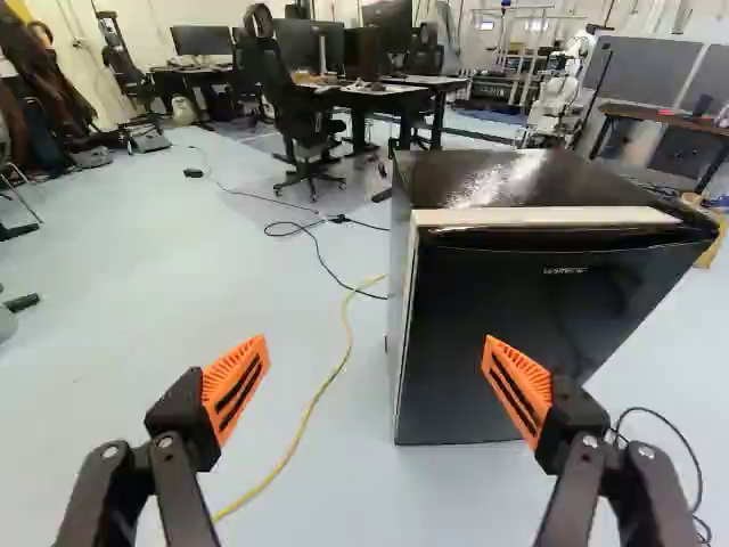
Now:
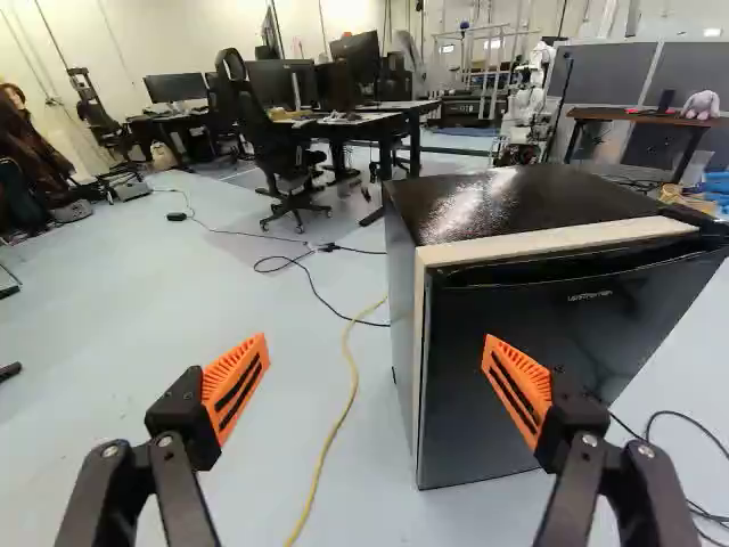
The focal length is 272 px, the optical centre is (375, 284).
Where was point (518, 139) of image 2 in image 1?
[545, 129]
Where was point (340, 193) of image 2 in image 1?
[356, 166]
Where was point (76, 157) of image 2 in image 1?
[99, 104]
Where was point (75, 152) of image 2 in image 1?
[98, 98]
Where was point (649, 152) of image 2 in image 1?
[677, 158]
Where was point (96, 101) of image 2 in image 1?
[122, 48]
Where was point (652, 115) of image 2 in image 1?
[685, 120]
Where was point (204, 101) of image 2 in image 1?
[229, 58]
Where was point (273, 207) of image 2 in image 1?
[288, 174]
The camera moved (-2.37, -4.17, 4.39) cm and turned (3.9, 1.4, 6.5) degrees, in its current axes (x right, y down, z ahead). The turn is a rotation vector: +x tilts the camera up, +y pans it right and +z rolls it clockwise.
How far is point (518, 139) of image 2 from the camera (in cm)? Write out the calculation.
Same point in image 1: (545, 129)
Lens distortion: small
Corrected for the turn = (545, 129) rotated by (-3.9, -1.4, -6.5) degrees = (513, 138)
Disparity in x = 513 - 518 = -5 px, too small to triangulate
Estimated depth ≈ 263.2 cm
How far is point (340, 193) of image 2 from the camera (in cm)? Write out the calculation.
Same point in image 1: (356, 166)
Lens distortion: small
Corrected for the turn = (356, 166) rotated by (-3.9, -1.4, -6.5) degrees = (338, 190)
Disparity in y = 190 - 193 = -3 px, too small to triangulate
Estimated depth ≈ 302.5 cm
